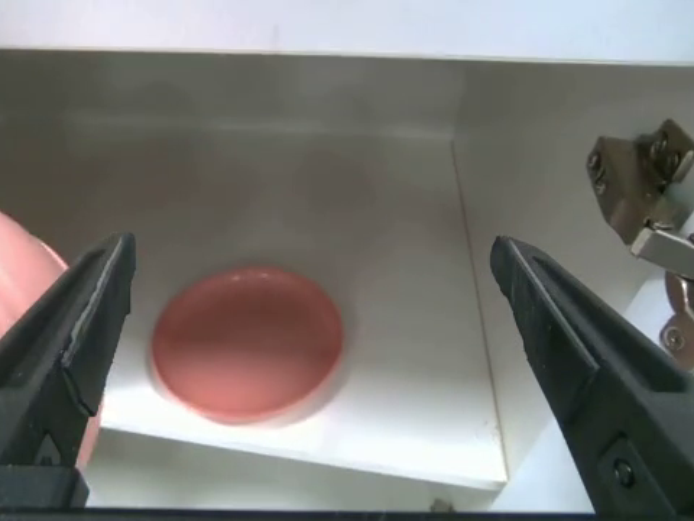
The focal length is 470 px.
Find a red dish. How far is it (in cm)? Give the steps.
Pixel: (247, 345)
Endpoints: (149, 345), (343, 345)
Size in the image = 343 − 149 = 194 px
True size ≈ 17.8 cm
Depth = focal length × true size / size in the image = 470 × 17.8 / 194 = 43.1 cm
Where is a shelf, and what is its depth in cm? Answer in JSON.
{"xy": [428, 426], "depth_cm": 37.9}
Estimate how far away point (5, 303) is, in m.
0.160
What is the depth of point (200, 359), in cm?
42.0
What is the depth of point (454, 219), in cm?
58.2
